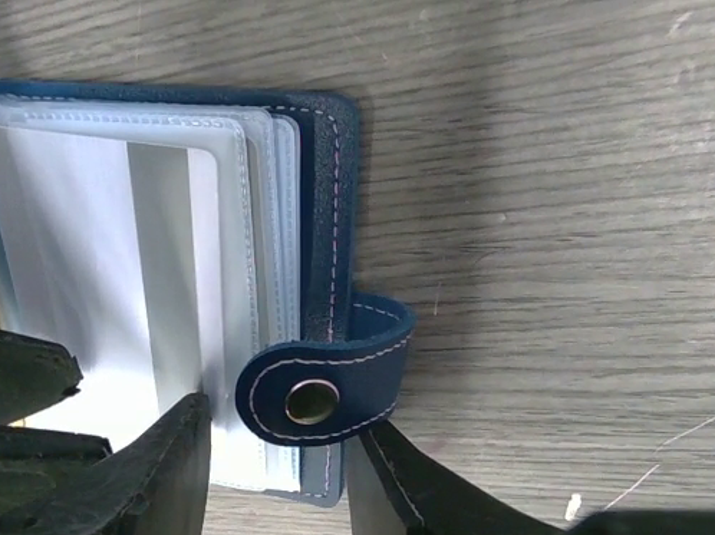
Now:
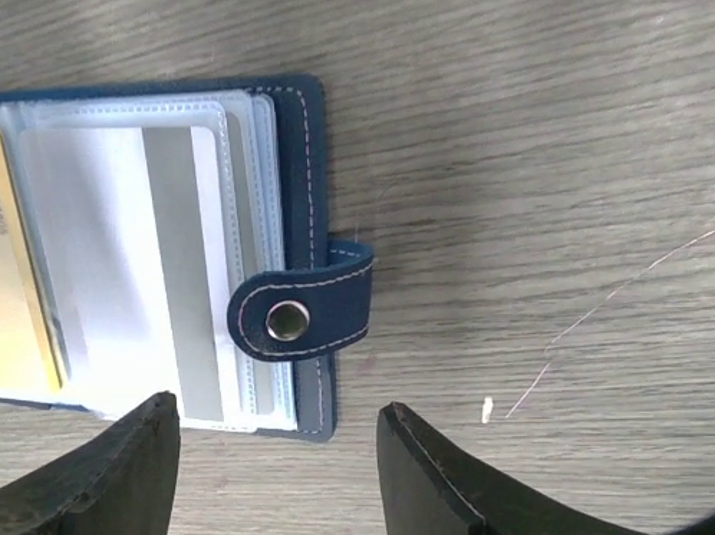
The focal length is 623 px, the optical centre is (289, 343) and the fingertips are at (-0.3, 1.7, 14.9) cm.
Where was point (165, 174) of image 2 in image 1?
[153, 206]
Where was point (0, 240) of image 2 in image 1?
out of view
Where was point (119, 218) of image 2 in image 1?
[98, 253]
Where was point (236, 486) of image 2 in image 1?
out of view
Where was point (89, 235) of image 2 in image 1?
[62, 270]
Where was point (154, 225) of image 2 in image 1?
[139, 268]
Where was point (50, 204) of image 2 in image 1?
[14, 223]
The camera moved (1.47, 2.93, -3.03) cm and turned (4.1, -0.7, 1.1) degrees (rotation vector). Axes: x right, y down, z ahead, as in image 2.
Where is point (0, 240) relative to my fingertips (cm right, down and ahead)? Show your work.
In image 1: out of view, so can't triangulate
Depth by eye ≈ 18.1 cm
Right of the camera = (x − centre x) × depth ÷ focal length = (0 − 289) × 18.1 ÷ 623 = -8.4 cm
Down from the camera = (y − centre y) × depth ÷ focal length = (240 − 343) × 18.1 ÷ 623 = -3.0 cm
Offset = (right, down, depth) − fingertips = (-8.4, -3.0, 18.1) − (-0.3, 1.7, 14.9) = (-8.1, -4.7, 3.2) cm
Would closing now pinch that exact spot? no
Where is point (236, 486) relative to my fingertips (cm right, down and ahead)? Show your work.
In image 1: out of view, so can't triangulate
Depth by eye ≈ 21.3 cm
Right of the camera = (x − centre x) × depth ÷ focal length = (236 − 289) × 21.3 ÷ 623 = -1.8 cm
Down from the camera = (y − centre y) × depth ÷ focal length = (486 − 343) × 21.3 ÷ 623 = 4.9 cm
Offset = (right, down, depth) − fingertips = (-1.8, 4.9, 21.3) − (-0.3, 1.7, 14.9) = (-1.5, 3.2, 6.4) cm
Would closing now pinch that exact spot? no
